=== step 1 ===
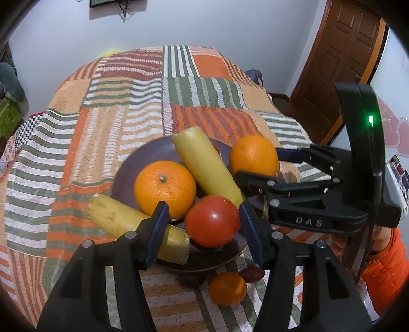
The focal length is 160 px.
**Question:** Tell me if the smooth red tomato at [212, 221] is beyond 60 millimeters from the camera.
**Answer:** Yep.

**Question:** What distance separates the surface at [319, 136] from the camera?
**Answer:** Approximately 1537 millimeters.

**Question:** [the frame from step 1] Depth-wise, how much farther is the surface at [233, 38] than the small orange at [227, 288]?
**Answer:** Approximately 935 millimeters.

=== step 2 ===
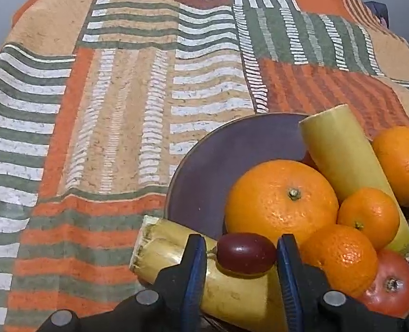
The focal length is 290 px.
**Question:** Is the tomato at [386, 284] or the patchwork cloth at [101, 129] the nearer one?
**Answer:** The tomato.

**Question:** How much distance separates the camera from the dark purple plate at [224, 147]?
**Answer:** Approximately 219 millimeters.

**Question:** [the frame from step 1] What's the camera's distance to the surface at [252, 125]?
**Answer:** Approximately 312 millimeters.

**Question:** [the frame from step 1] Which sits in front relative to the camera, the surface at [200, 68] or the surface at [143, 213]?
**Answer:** The surface at [143, 213].

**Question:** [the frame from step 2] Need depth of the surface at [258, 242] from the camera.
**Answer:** Approximately 118 millimeters.

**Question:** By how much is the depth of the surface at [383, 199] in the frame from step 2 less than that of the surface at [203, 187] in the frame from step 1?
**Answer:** 39 millimeters.

